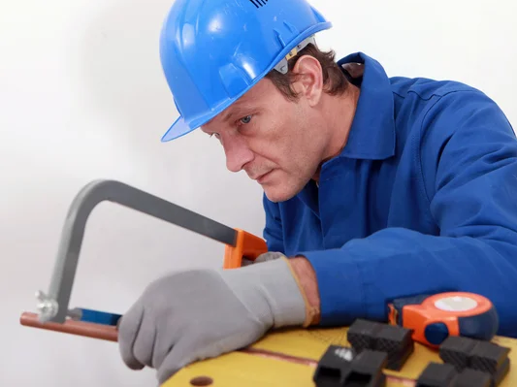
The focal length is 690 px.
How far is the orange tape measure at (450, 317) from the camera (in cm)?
73.0
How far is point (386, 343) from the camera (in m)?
0.685
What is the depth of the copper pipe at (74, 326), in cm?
73.1
